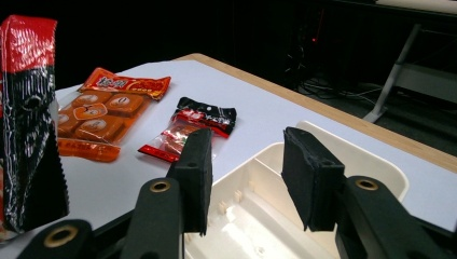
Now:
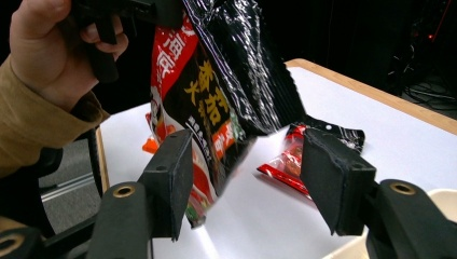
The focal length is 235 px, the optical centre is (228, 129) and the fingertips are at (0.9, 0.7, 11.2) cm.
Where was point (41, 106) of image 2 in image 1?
out of view
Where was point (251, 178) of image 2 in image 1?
[133, 160]
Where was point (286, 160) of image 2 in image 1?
[165, 139]
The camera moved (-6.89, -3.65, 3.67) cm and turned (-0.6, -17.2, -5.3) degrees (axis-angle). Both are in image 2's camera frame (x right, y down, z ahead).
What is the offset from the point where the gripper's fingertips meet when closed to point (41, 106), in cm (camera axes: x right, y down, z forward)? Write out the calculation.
Same point in image 1: out of view, so can't triangulate
Depth ≈ 24.9 cm
Right of the camera ≈ -20.0 cm
Down from the camera ≈ -2.5 cm
Offset = (right, down, depth) − fingertips = (-20.0, -2.5, 24.9) − (0.9, 0.7, 11.2) = (-20.9, -3.2, 13.7) cm
Between the fingers? no
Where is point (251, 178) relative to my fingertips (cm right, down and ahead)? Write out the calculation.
Same point in image 1: (133, 160)
Lens distortion: small
Corrected for the turn = (133, 160) rotated by (0.6, 17.2, 5.3) degrees = (206, 150)
Shift in x = 206 − 251 = -45 px
Pixels from centre = 206 − 228 = -22 px
Depth = (focal length × move right − pixels from centre × move ahead) / shift = (235 × (-6.89) − (-22) × 3.67) / (-45) = (-1619.15 − (-80.74)) / (-45) = -1538.41 / (-45) = 34.2 cm
Right of the camera = (x − centre x) × depth / focal length = (251 − 228) × 34.2 / 235 = 3.3 cm
Down from the camera = (y − centre y) × depth / focal length = (178 − 129) × 34.2 / 235 = 7.1 cm
Offset = (right, down, depth) − fingertips = (3.3, 7.1, 34.2) − (0.9, 0.7, 11.2) = (2.4, 6.4, 23.0) cm
Between the fingers? no
